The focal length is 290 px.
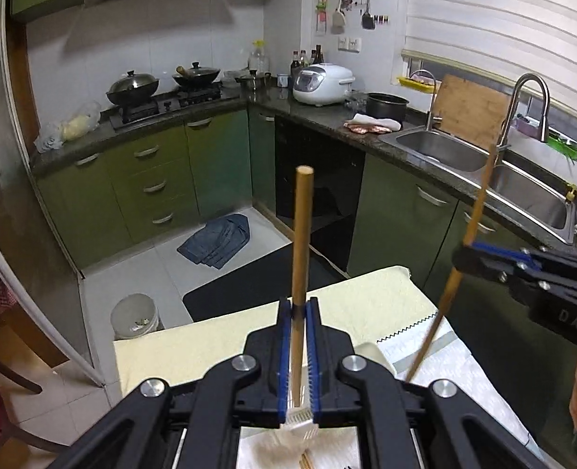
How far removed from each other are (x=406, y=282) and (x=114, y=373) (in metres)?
1.269

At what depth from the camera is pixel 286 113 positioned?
131.0cm

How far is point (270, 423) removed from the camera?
67 millimetres

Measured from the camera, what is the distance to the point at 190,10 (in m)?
1.432

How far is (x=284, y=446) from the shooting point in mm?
335

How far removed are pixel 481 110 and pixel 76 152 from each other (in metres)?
1.903

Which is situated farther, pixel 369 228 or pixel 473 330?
pixel 369 228

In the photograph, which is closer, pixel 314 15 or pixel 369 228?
pixel 369 228

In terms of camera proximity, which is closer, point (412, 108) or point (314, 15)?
point (412, 108)

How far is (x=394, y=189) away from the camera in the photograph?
0.983 metres

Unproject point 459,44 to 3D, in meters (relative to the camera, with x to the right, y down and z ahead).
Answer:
(0.800, -0.906, 0.981)

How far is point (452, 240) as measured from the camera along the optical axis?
851mm

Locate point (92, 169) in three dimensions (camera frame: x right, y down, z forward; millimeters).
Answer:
(-993, -329, 1206)

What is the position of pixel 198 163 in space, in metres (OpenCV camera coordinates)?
(-0.518, -0.409, 1.587)

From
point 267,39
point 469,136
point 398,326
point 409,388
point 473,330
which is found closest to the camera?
point 409,388

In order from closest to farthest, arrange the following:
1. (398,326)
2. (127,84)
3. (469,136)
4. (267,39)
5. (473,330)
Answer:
(398,326), (473,330), (469,136), (127,84), (267,39)

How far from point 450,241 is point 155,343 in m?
0.891

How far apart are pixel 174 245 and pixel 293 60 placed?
1.448 m

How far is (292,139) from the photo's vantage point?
53.30 inches

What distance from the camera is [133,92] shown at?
1.271m

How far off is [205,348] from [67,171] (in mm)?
1268

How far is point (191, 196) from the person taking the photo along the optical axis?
5.529ft

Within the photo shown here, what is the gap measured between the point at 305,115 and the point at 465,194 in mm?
804
